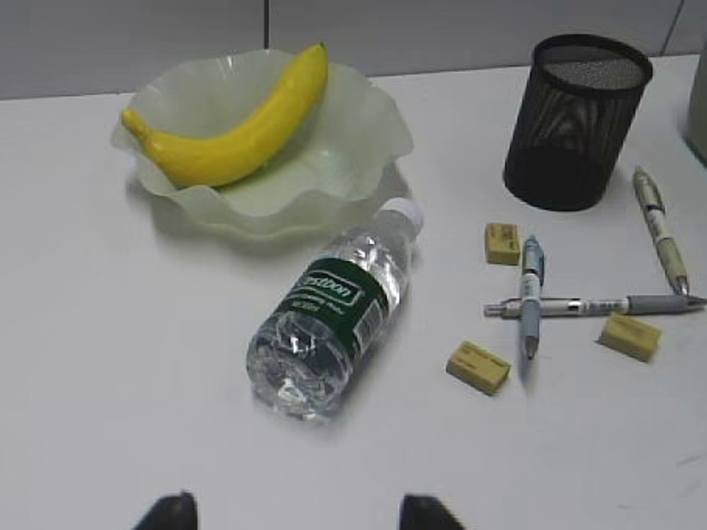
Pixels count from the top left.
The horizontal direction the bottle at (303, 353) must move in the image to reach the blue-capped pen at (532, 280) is right.
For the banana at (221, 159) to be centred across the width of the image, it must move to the right.
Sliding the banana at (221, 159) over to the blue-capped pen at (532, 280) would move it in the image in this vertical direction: down.
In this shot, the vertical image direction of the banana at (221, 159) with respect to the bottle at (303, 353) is up.
